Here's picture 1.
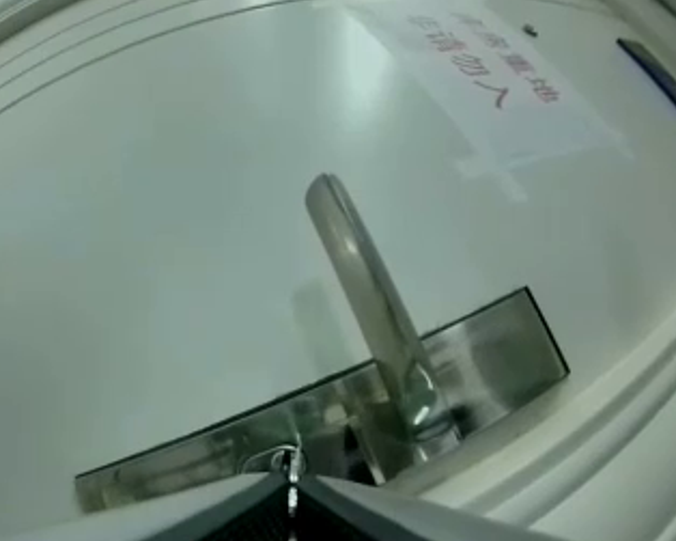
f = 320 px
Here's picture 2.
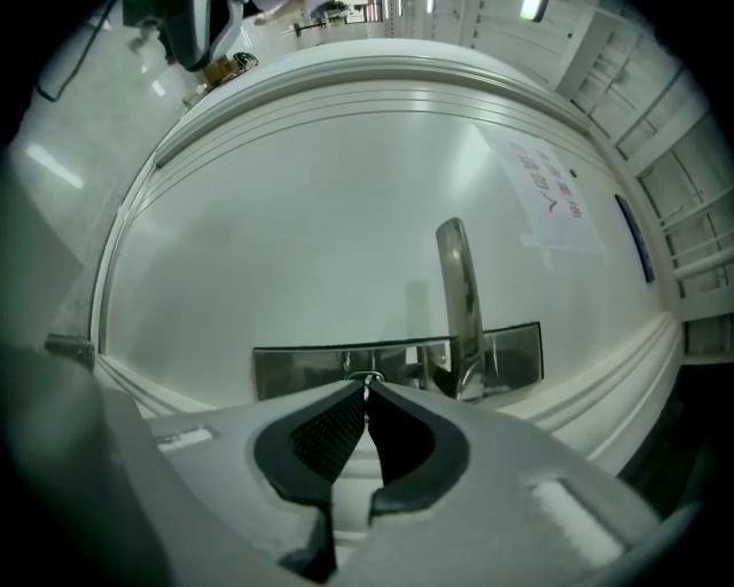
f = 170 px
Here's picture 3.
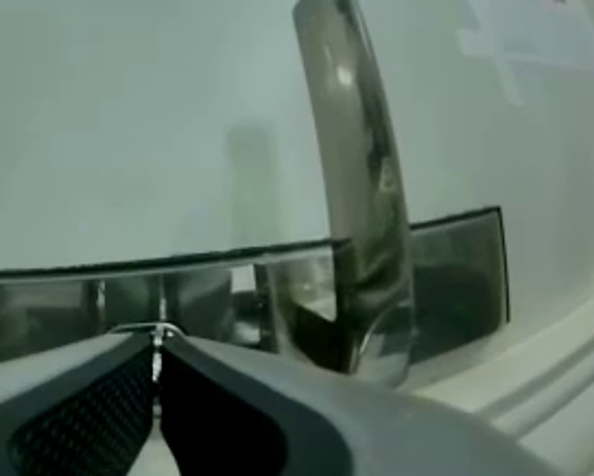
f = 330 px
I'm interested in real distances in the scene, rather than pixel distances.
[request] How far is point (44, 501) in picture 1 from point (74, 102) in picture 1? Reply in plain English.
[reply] The Euclidean distance from point (44, 501) in picture 1 to point (74, 102) in picture 1 measures 379 mm.
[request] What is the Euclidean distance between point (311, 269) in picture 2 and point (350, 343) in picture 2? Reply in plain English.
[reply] The straight-line distance between point (311, 269) in picture 2 and point (350, 343) in picture 2 is 94 mm.
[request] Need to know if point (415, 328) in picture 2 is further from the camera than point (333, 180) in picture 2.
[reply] No.
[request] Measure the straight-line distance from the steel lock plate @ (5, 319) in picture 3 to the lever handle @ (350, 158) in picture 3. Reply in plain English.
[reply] Measured in 3D, the distance from the steel lock plate @ (5, 319) in picture 3 to the lever handle @ (350, 158) in picture 3 is 159 mm.
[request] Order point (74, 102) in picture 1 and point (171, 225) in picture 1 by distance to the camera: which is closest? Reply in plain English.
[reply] Looking at point (74, 102) in picture 1 and point (171, 225) in picture 1, the camera sits closer to point (171, 225) in picture 1.
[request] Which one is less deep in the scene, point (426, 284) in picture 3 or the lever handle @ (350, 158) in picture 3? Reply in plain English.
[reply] Of point (426, 284) in picture 3 and the lever handle @ (350, 158) in picture 3, the shallower in depth is the lever handle @ (350, 158) in picture 3.
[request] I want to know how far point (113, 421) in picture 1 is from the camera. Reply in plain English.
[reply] The range from the camera to point (113, 421) in picture 1 is 162 mm.
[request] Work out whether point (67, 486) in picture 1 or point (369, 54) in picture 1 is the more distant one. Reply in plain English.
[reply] When point (67, 486) in picture 1 and point (369, 54) in picture 1 are compared by camera distance, the farther is point (369, 54) in picture 1.
